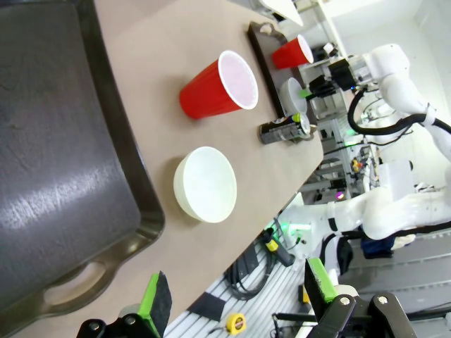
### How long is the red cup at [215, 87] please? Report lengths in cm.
12.6

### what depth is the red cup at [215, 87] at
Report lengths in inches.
13.8

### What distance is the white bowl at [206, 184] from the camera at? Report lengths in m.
0.373

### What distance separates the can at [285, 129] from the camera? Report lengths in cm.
54.7

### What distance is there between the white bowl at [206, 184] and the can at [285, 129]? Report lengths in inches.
10.3

